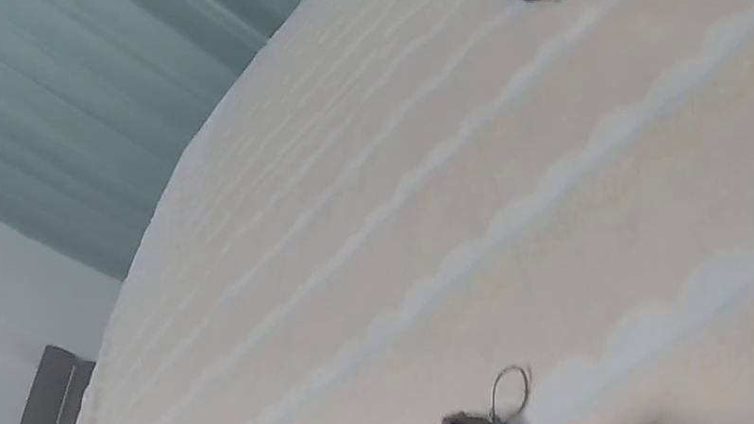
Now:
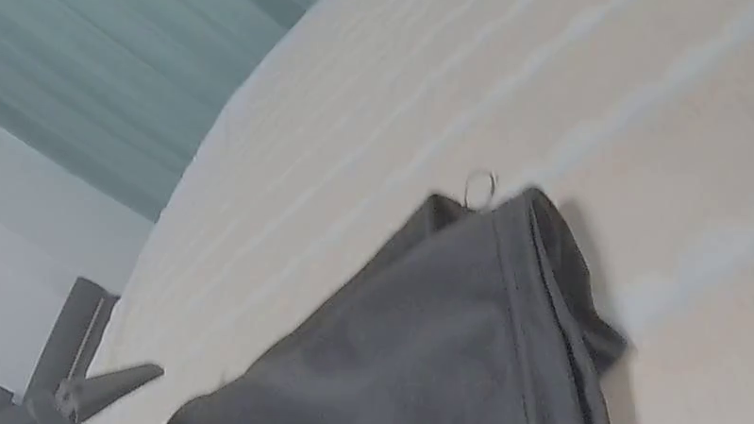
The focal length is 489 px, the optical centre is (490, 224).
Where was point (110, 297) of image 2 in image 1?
[82, 367]
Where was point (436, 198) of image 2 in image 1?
[455, 419]
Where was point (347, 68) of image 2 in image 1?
[305, 142]
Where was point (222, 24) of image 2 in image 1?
[170, 72]
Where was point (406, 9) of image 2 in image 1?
[366, 71]
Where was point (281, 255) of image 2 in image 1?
[255, 398]
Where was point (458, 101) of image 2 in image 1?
[452, 224]
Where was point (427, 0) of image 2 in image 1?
[391, 61]
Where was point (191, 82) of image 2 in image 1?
[143, 135]
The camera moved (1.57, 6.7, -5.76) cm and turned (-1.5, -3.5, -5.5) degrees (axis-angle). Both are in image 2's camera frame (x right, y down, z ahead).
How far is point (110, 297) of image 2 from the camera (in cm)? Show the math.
Same point in image 1: (82, 367)
Lens distortion: too large to triangulate
Depth by eye: about 203.7 cm
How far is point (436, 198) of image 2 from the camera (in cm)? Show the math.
Same point in image 1: (455, 419)
Lens distortion: small
Corrected for the turn = (455, 419) rotated by (1.5, 3.5, 5.5) degrees = (467, 401)
Disparity in y = 401 - 198 = 203 px
Pixels from centre = 401 - 224 = 177 px
Depth = (focal length * move down - pixels from centre * move ahead) / disparity = (489 * 6.7 - 177 * (-5.76)) / 203 = (3276.3 - (-1019.52)) / 203 = 4295.82 / 203 = 21.2 cm
